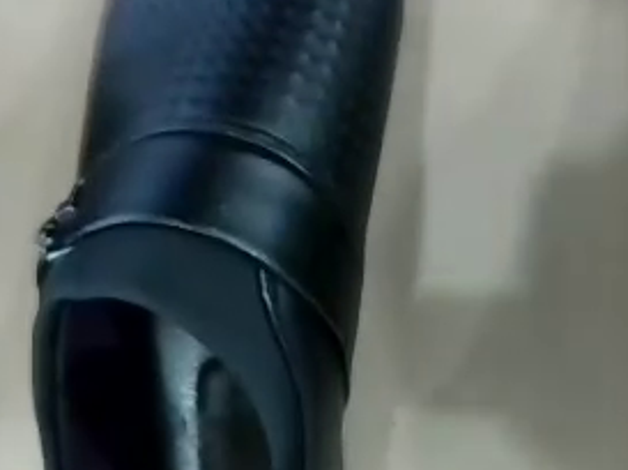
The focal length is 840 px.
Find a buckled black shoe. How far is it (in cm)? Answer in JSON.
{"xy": [203, 266], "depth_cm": 15.6}
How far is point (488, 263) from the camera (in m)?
0.236
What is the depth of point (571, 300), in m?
0.232
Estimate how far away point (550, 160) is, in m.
0.225
